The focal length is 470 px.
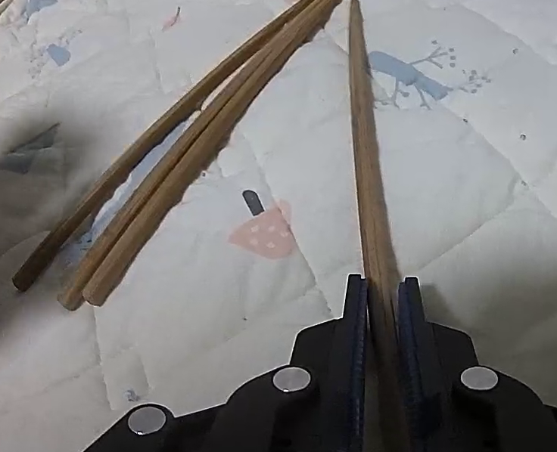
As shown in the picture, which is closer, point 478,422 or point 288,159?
point 478,422

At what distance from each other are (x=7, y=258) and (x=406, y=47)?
0.213 metres

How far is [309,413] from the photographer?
7.7 cm

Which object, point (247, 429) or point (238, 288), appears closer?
point (247, 429)

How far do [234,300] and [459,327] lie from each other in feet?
0.224

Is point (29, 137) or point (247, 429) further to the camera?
point (29, 137)

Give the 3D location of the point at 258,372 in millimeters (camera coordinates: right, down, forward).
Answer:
(-7, 42, 129)

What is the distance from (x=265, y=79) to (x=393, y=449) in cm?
16.7

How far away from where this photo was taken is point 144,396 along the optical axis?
13.2 centimetres

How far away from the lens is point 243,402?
3.05 inches

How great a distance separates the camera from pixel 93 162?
0.211m

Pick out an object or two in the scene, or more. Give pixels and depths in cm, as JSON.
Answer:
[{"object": "single chopstick", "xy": [367, 129], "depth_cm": 17.5}]

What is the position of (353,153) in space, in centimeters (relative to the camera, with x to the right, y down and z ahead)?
(2.8, -2.7, 17.2)

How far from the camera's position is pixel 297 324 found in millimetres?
135

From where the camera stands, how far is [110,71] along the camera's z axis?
26.5cm

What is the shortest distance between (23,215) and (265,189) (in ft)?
0.401

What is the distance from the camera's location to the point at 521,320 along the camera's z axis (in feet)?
0.383

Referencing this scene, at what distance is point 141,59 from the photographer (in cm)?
26.4
